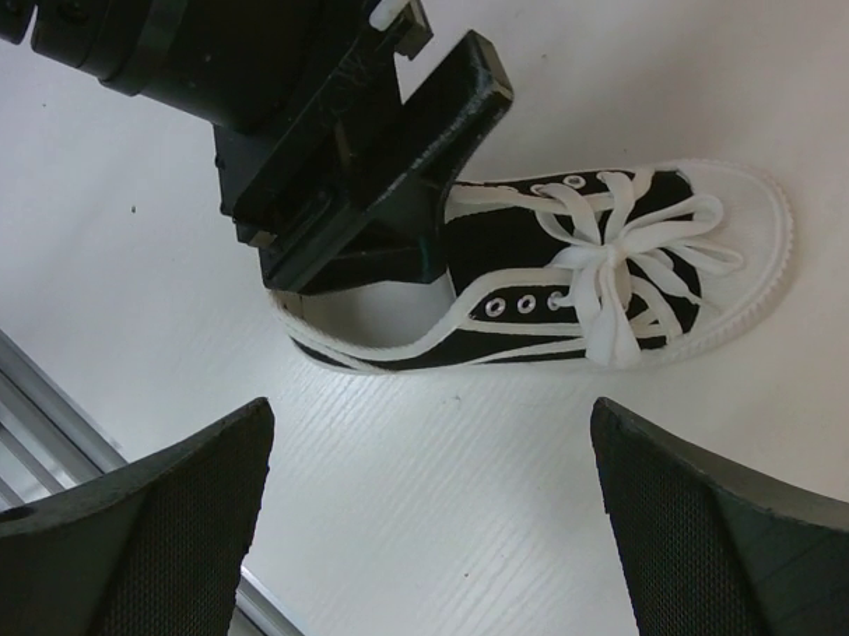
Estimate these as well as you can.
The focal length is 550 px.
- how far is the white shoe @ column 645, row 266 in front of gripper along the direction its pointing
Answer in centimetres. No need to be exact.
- Still 9 cm.
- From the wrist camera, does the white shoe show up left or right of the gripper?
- Easy: right.
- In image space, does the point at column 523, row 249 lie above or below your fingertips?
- In the photo, the point at column 523, row 249 is above the fingertips.
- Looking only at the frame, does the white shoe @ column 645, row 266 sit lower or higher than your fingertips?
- The white shoe @ column 645, row 266 is higher in the frame.
